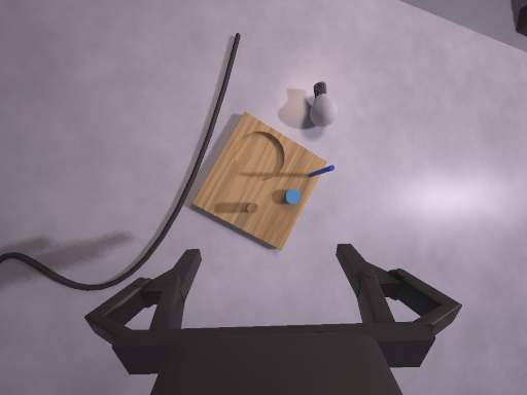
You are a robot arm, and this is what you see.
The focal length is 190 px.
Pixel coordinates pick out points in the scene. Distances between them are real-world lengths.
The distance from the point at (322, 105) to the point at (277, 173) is 8 cm.
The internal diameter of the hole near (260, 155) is 5 cm.
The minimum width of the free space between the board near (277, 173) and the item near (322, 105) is 3 cm.
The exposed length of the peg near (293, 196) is 1 cm.
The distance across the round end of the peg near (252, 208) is 1 cm.
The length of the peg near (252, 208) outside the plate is 2 cm.
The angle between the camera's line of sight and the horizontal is 81 deg.
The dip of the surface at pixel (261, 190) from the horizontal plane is 0 deg.
